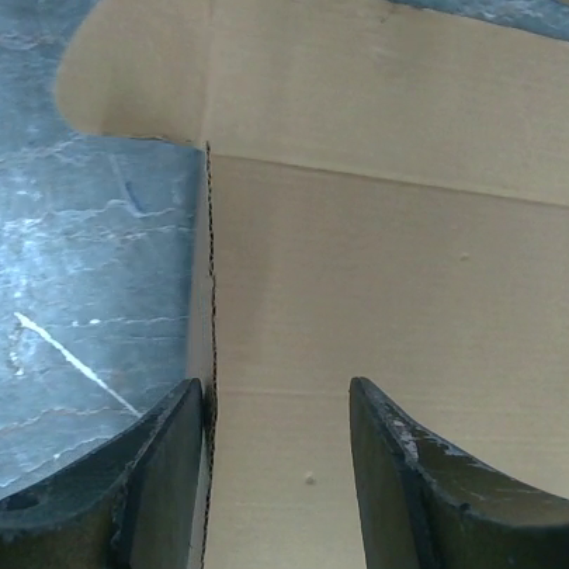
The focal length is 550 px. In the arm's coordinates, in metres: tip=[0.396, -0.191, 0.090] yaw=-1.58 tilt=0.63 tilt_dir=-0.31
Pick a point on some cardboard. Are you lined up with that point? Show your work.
Cardboard: at (468, 208)
Going straight down, the gripper lands at: (235, 323)
Offset right in the picture: about 0.097 m
Offset up in the picture: about 0.041 m
Picture right, in the arm's axes = (cos(yaw), sin(yaw)) = (cos(-1.58), sin(-1.58)) = (-0.009, -1.000)
Picture up, in the arm's axes = (-sin(yaw), cos(yaw)) = (1.000, -0.009)
Move = offset right * picture right + offset up * picture up = 0.097 * (-0.009, -1.000) + 0.041 * (1.000, -0.009) = (0.040, -0.097) m
Target = tip + move = (0.396, -0.191) + (0.040, -0.097) = (0.436, -0.288) m
Distance to move = sqrt(0.040^2 + (-0.097)^2) = 0.105 m
Lined up (within 0.02 m)? 0.105 >= 0.02, so no
